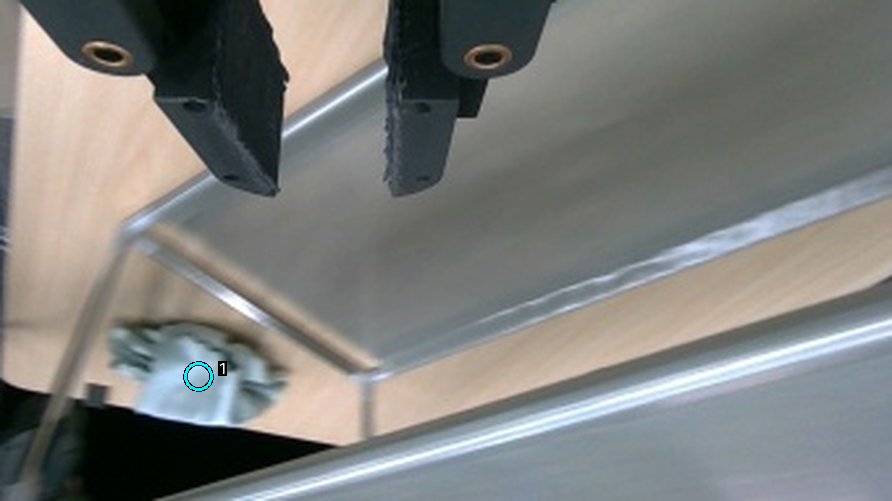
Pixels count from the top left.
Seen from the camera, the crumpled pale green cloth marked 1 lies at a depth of 48.2 centimetres.
